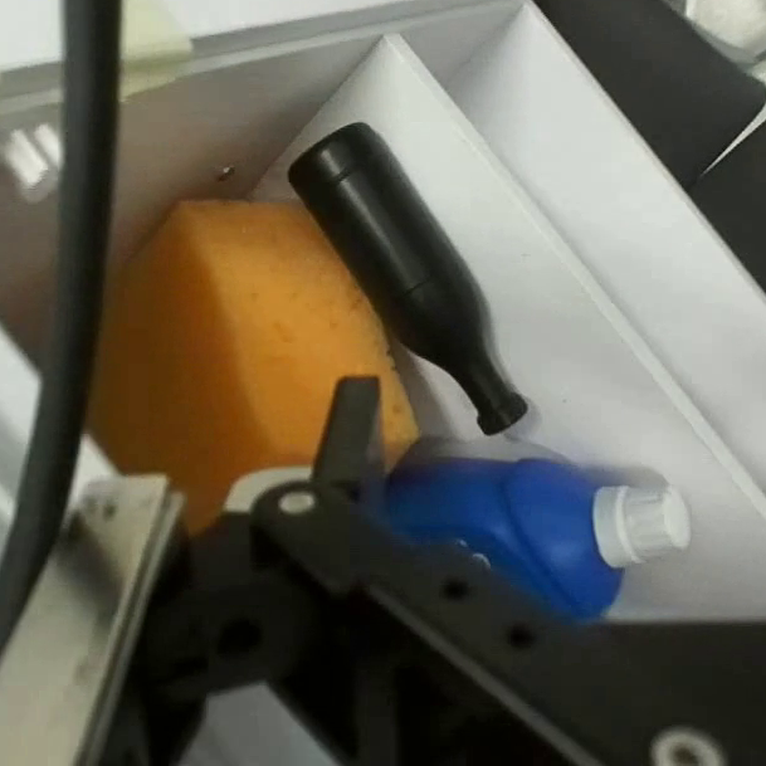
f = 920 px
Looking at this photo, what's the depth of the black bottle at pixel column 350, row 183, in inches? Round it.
The camera is 11 in from the black bottle at pixel column 350, row 183.
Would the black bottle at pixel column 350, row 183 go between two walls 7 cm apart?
Yep.
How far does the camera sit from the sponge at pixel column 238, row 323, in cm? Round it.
Estimated at 27 cm.
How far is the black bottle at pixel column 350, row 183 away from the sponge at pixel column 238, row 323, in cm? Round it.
About 6 cm, straight-line.
